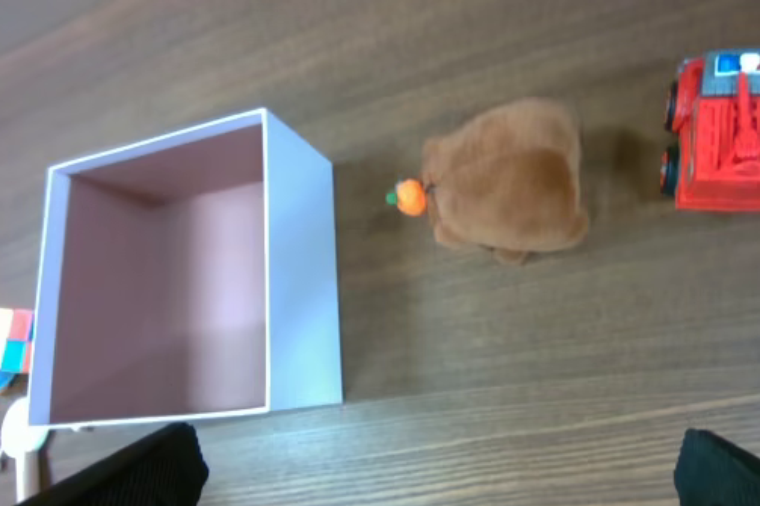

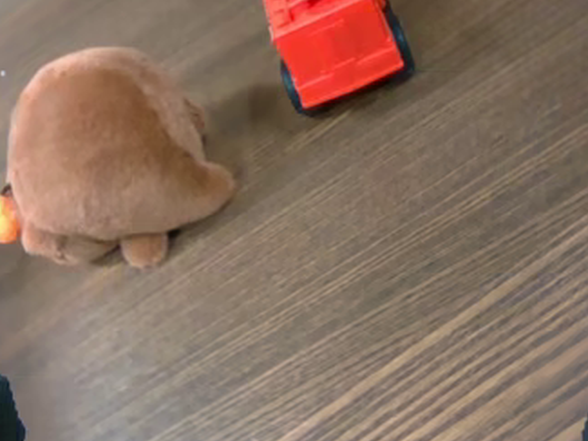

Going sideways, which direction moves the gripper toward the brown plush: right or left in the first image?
right
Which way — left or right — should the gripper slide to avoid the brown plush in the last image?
right
